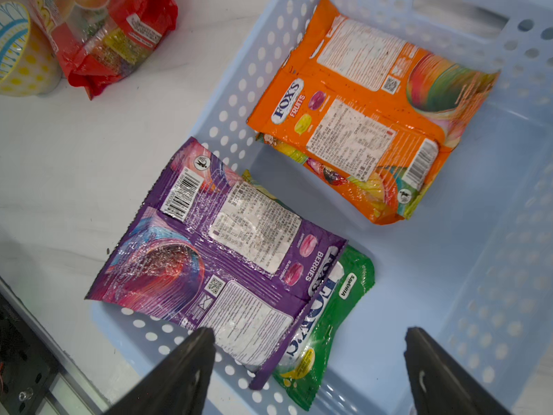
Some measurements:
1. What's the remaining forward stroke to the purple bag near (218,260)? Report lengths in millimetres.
82
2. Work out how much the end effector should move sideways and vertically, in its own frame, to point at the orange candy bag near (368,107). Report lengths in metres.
right 0.047, up 0.071
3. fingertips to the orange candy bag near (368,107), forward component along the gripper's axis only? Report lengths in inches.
5.7
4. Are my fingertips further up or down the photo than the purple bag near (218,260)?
down
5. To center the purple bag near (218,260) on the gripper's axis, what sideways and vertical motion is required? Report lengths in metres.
left 0.072, down 0.027
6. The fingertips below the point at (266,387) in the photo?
no
